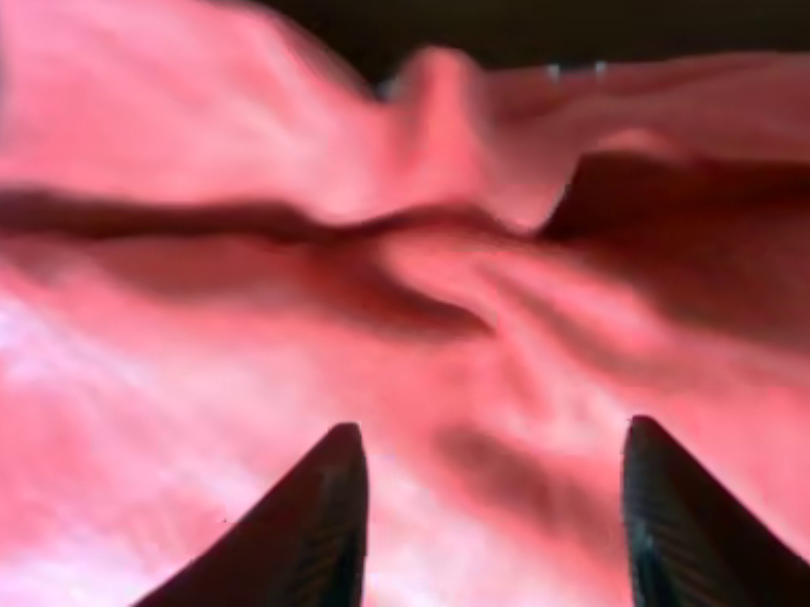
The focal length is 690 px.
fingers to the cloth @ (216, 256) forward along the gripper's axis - 5.3 cm
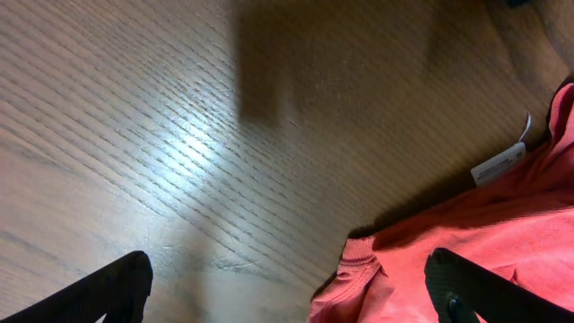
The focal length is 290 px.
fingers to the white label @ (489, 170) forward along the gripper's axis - 8.1 cm
